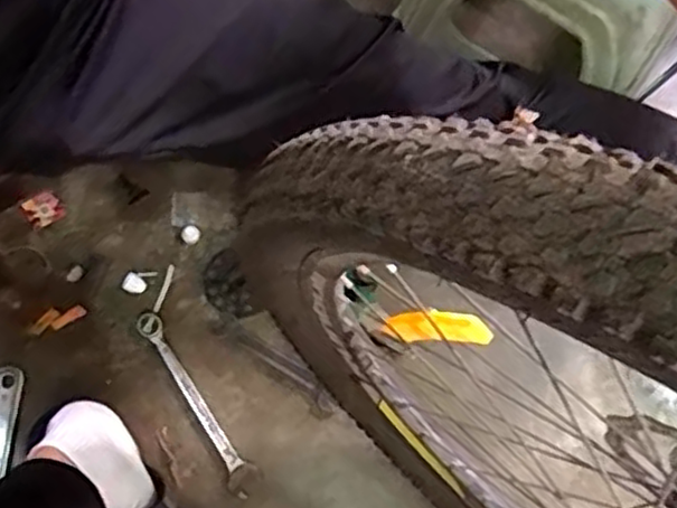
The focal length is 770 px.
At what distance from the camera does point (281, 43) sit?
1.893 feet

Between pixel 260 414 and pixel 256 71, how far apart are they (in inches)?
15.03

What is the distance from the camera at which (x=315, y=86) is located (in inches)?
23.33

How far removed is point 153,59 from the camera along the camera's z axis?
533 mm

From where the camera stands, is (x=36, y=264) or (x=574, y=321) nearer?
(x=574, y=321)

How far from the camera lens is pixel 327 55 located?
59.7cm

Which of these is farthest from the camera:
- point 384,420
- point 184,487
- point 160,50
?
point 184,487

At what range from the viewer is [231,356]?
810 mm

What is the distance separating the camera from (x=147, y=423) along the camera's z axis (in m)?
0.79

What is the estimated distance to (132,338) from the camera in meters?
0.80

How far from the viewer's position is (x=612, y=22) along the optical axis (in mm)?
723

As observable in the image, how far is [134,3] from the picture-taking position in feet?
1.73

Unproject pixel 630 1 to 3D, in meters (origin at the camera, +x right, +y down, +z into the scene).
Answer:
(0.263, -0.228, 0.708)

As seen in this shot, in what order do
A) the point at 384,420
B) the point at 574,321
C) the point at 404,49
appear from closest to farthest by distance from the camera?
the point at 574,321 < the point at 404,49 < the point at 384,420

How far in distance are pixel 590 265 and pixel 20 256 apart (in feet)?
2.36

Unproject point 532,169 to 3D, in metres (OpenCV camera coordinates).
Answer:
(0.060, -0.026, 0.241)

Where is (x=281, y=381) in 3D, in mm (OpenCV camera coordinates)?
(-60, 133, 803)

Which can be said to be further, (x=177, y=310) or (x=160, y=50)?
(x=177, y=310)

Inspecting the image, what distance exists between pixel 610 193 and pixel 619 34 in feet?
1.87

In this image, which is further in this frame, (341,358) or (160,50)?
(341,358)

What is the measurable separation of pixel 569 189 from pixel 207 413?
0.62m

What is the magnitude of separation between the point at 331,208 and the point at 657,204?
0.14 meters

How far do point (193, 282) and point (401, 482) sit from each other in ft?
0.99
